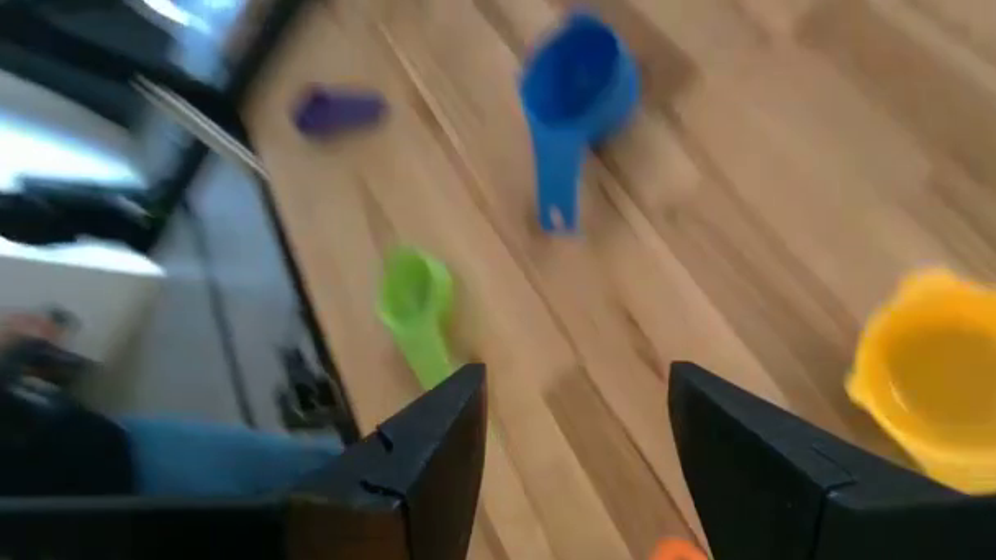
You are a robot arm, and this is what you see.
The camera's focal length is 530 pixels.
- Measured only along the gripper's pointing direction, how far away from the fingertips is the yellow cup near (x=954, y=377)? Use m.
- Around 0.119 metres forward.
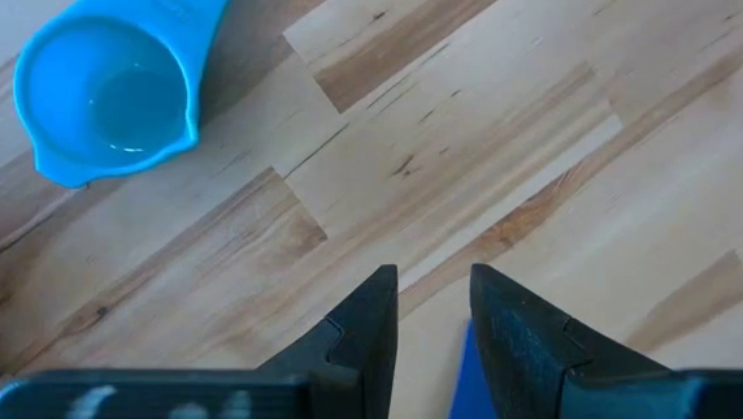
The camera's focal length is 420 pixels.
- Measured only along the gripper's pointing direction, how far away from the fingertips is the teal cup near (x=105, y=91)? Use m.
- Around 0.089 metres forward.
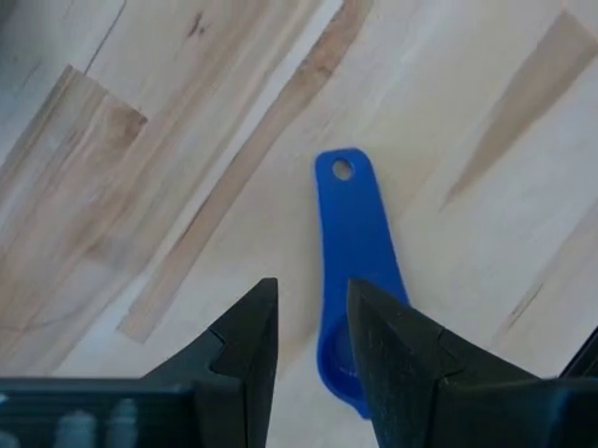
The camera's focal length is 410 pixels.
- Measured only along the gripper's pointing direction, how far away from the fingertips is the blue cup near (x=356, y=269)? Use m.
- Around 0.081 metres forward.
